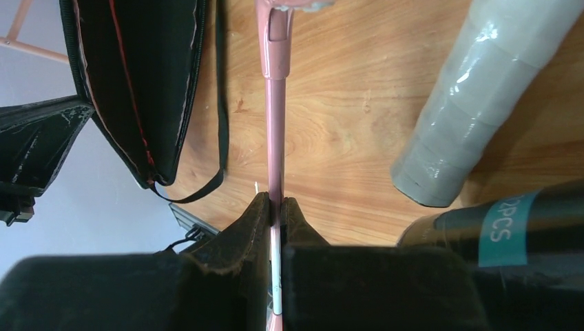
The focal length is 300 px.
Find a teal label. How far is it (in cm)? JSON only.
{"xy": [501, 241], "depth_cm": 8.3}
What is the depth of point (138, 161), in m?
0.289
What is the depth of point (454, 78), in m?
0.097
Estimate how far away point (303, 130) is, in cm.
20.9
